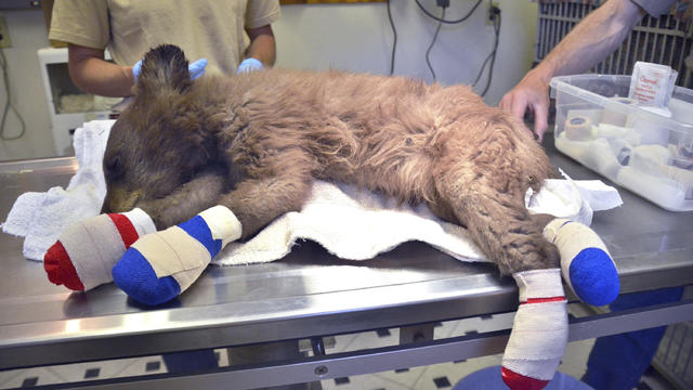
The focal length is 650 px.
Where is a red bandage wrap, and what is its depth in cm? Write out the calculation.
Pixel: (93, 248)
Edges: (49, 278), (146, 215)
Apparent span = √((146 - 49)² + (278 - 215)²) = 116 px
Physical span ≈ 14.0 cm
Depth = focal length × physical span / apparent span = 650 × 14.0 / 116 = 78.4 cm
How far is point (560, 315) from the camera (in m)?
0.750
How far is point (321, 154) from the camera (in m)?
0.965
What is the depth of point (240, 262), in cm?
85.6
